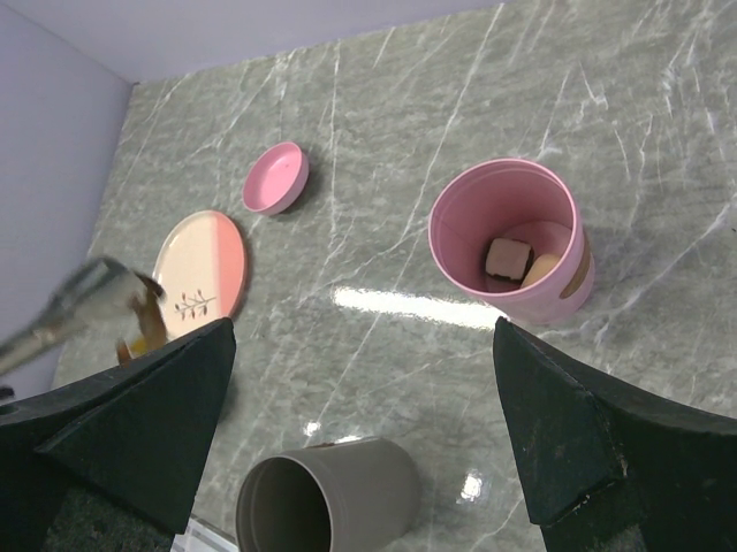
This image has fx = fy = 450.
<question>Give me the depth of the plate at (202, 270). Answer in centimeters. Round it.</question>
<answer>70 cm</answer>
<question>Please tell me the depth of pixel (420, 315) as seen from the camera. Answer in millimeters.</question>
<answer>509 mm</answer>
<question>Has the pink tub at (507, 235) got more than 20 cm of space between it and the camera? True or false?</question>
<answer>true</answer>
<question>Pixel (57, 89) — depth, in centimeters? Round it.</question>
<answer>86 cm</answer>
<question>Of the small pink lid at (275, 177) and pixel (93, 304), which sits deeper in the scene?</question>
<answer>the small pink lid at (275, 177)</answer>
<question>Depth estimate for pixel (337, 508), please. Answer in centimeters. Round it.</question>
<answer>34 cm</answer>
